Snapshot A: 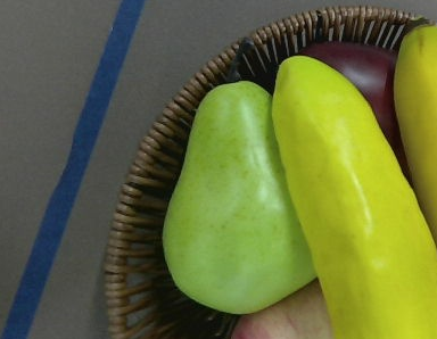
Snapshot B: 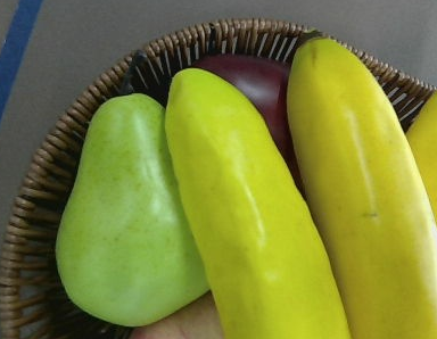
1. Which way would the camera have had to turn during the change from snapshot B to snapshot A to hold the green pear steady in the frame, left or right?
right
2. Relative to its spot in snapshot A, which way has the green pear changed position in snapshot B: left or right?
left
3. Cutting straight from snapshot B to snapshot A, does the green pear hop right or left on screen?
right
